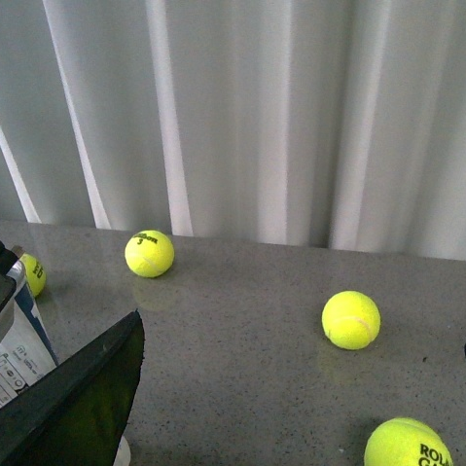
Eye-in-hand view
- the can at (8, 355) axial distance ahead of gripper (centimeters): 8.9
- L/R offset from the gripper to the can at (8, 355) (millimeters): left: 165
